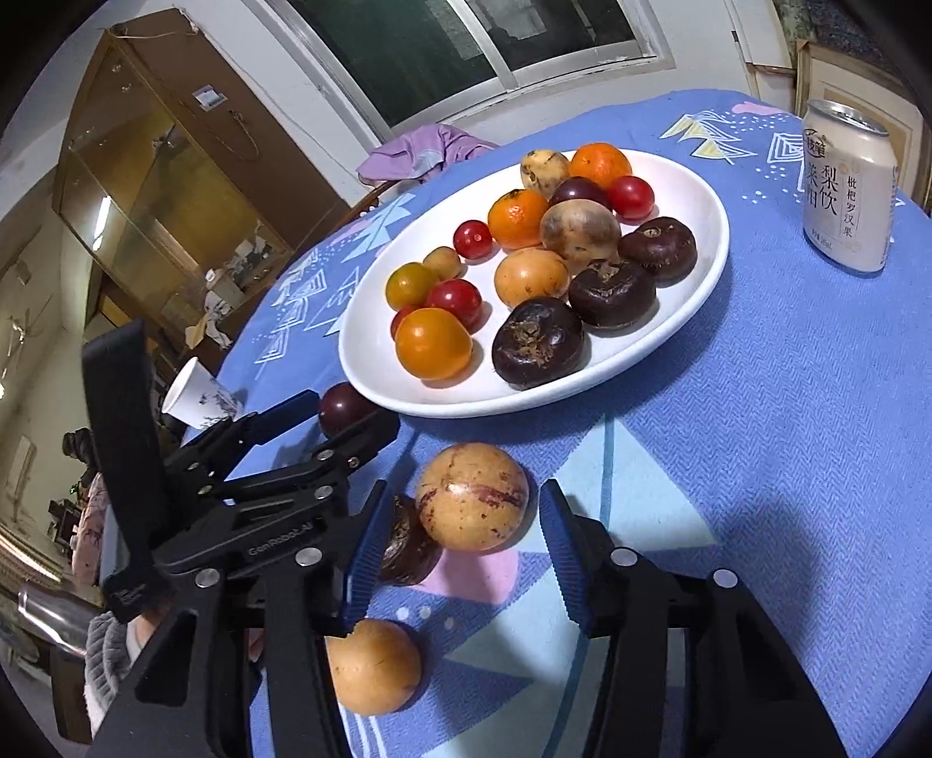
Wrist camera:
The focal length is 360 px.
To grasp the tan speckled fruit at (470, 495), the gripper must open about 4.1 cm.
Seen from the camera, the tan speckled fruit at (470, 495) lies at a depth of 12.2 cm.
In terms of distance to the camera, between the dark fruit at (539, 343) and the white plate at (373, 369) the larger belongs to the white plate.
